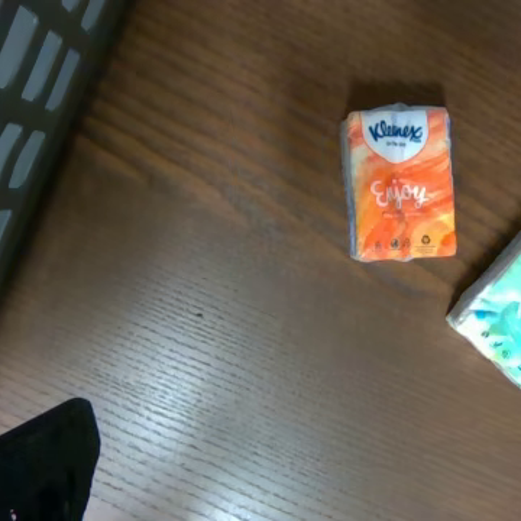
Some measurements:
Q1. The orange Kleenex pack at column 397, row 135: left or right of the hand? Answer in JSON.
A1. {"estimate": "right"}

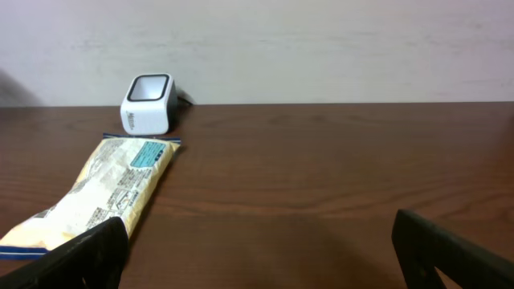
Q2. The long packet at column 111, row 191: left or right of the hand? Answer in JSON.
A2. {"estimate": "left"}

